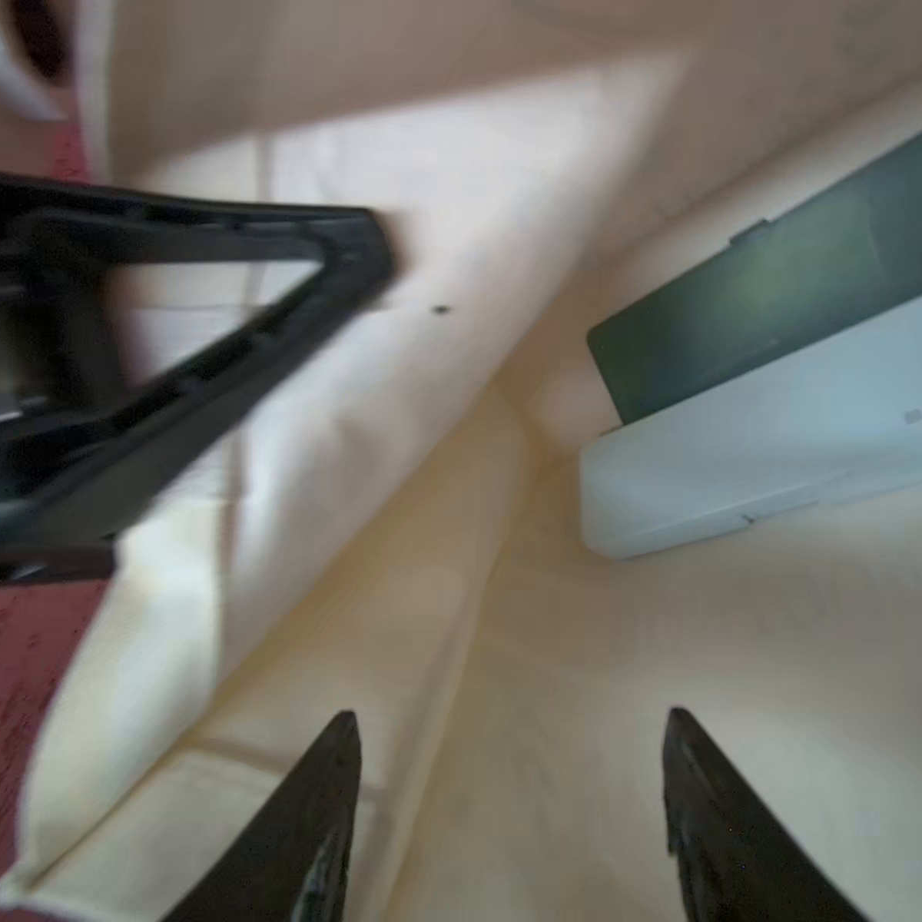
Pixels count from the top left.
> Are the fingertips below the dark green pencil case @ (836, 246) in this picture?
Yes.
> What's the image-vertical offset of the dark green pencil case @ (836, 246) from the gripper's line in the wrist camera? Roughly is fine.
Up by 60 mm.
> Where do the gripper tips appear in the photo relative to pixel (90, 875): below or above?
Above.
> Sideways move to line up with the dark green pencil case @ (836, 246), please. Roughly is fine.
Right by 153 mm.
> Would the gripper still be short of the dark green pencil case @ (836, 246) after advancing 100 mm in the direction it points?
Yes.
